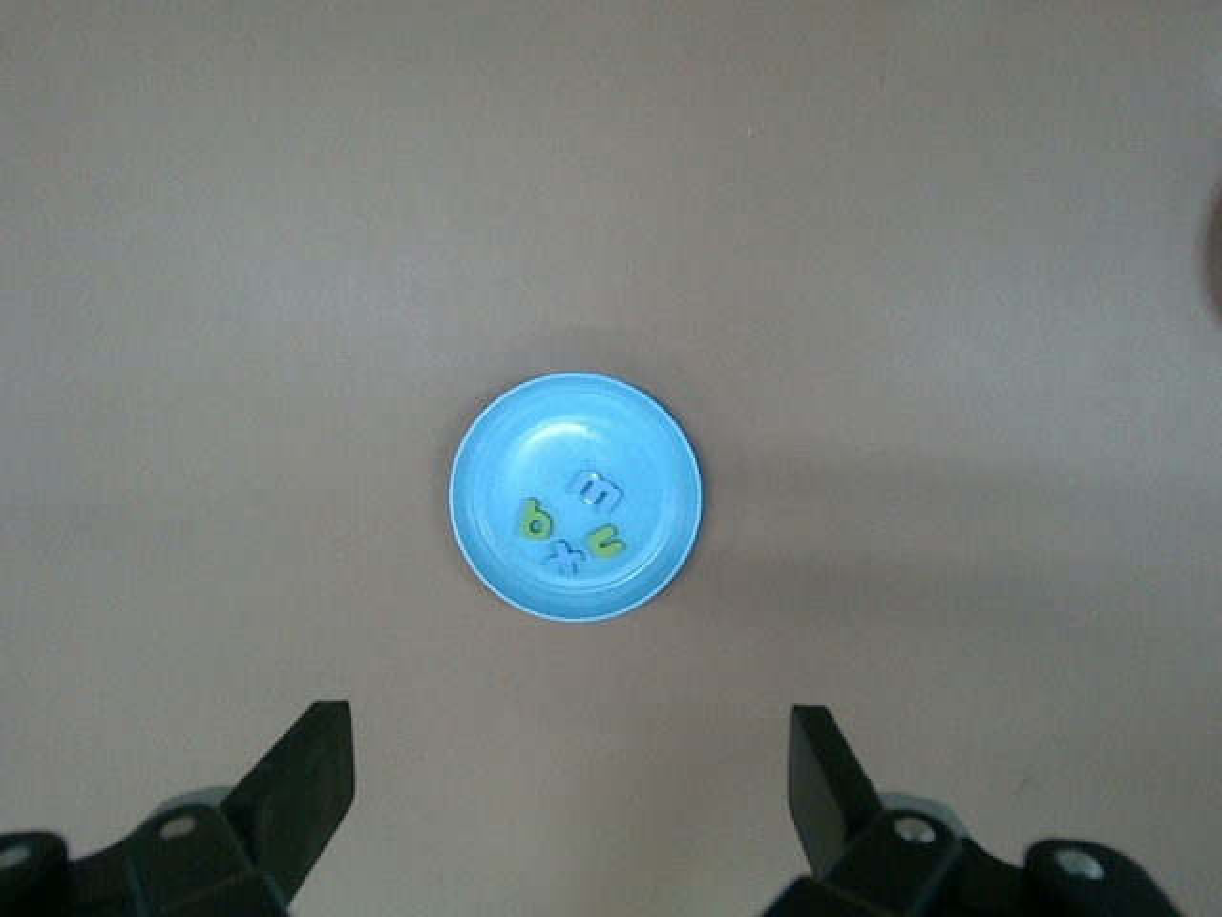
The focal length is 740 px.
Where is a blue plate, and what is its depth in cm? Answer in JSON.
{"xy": [650, 430], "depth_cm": 59.6}
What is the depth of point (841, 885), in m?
0.089
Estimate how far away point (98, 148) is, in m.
0.579
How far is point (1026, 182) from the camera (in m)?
0.582
